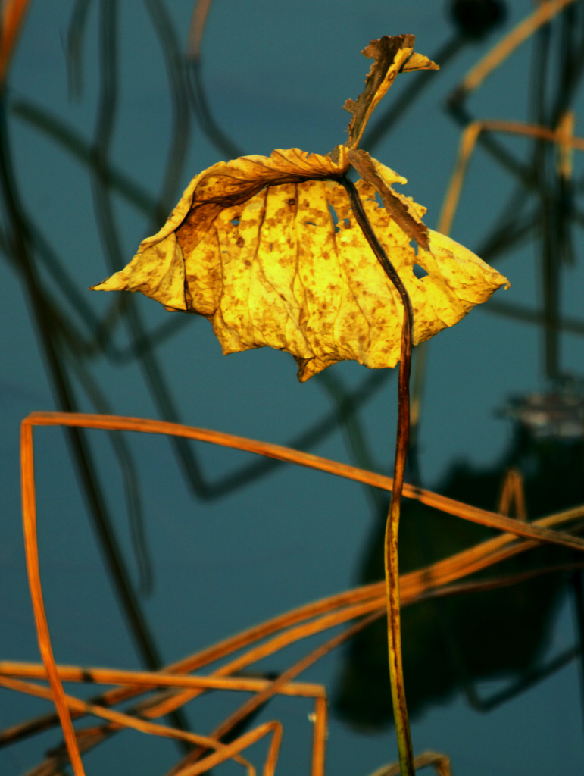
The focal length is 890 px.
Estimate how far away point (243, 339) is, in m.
0.576
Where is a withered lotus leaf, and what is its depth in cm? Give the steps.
Pixel: (307, 253)
Edge pixels: (93, 287), (506, 281)
Size in pixels = sqrt((506 - 93)**2 + (287 - 281)**2) = 413 px
Actual size ~ 26.0 cm
Depth = focal length * actual size / size in pixels = 890 * 26.0 / 413 = 56.0 cm
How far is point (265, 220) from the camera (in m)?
0.566
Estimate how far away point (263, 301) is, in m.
0.565
